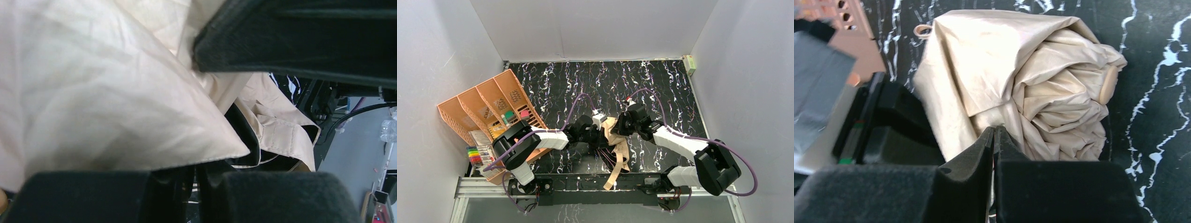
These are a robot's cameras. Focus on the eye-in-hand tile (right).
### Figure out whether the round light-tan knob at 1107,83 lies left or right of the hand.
The answer is right.

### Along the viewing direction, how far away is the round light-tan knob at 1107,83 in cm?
The depth is 12.9 centimeters.

